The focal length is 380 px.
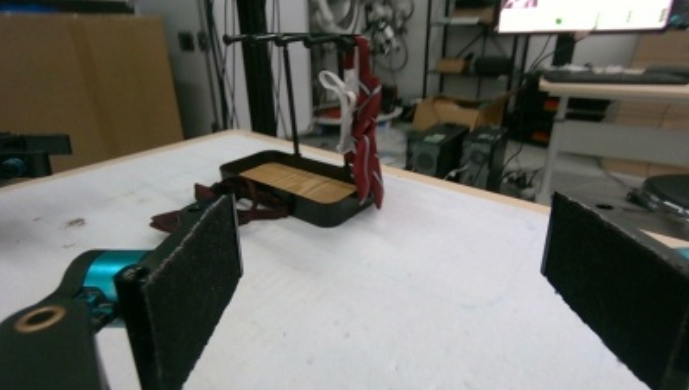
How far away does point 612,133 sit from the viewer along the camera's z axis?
1.60m

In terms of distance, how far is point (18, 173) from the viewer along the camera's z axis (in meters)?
0.34

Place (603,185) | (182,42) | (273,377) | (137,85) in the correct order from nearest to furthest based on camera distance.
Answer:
1. (273,377)
2. (137,85)
3. (603,185)
4. (182,42)

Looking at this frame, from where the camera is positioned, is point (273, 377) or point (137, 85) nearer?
point (273, 377)

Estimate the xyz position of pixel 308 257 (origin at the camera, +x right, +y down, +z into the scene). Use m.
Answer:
(-0.035, 0.060, 0.360)

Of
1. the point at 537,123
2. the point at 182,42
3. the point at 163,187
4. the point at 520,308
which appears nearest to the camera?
the point at 520,308

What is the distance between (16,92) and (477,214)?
192.4 cm

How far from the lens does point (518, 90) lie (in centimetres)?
257.9

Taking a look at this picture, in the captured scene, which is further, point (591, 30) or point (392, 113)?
point (392, 113)

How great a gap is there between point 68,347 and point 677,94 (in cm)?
153.9

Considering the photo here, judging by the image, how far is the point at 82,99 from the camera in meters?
1.72

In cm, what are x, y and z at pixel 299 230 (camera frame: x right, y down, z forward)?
(-4.8, 3.8, 40.8)

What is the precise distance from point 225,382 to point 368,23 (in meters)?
3.26

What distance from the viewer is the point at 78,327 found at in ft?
0.17

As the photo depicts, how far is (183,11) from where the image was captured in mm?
2132

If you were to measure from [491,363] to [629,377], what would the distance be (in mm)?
85

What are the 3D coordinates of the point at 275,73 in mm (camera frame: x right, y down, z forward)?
(-282, -498, 1543)

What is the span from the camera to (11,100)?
61.11 inches

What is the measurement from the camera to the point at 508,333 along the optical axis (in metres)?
0.27

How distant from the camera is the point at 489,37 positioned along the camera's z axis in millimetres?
3010

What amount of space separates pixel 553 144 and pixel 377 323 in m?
1.71

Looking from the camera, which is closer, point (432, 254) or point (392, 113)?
point (432, 254)

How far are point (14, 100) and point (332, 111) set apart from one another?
2.00 meters
